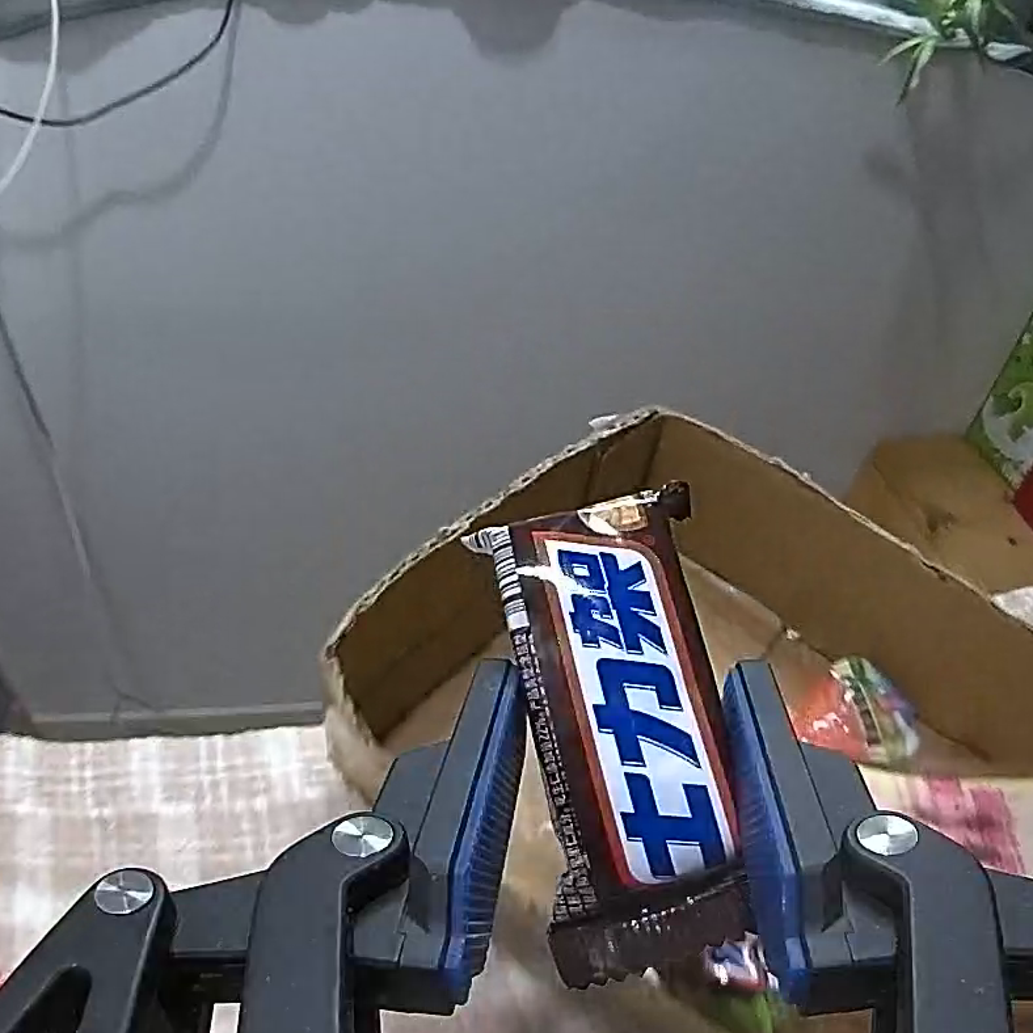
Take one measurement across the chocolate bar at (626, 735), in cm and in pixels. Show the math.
Physical size ≈ 2.5 cm
Endpoints: (537, 754), (720, 717)
Size in the image = √((720 − 537)² + (754 − 717)²) = 187 px
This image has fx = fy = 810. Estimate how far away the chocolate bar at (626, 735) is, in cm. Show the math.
Distance = focal length × physical size / size in the image = 810 × 2.5 / 187 = 10.8 cm
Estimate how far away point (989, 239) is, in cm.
71.2
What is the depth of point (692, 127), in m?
0.546
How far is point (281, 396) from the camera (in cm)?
58.6
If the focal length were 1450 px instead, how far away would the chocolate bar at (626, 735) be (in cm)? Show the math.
Distance = focal length × physical size / size in the image = 1450 × 2.5 / 187 = 19.4 cm
